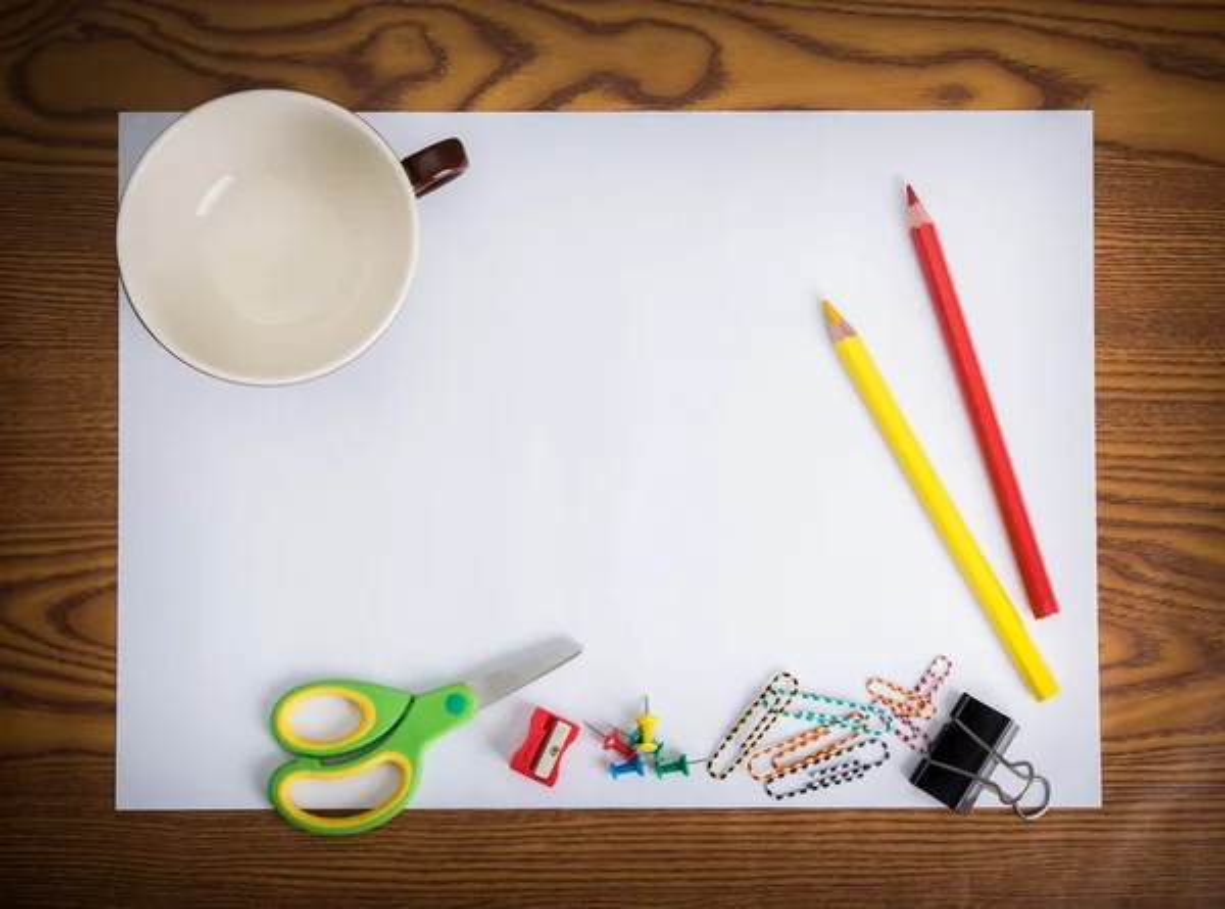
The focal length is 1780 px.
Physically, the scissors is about 109 mm in length.
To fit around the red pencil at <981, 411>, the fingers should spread 7 mm.
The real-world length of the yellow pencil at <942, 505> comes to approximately 144 mm.
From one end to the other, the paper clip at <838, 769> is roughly 41 mm.
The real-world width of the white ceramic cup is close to 91 mm.
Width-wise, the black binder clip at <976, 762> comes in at 34 mm.
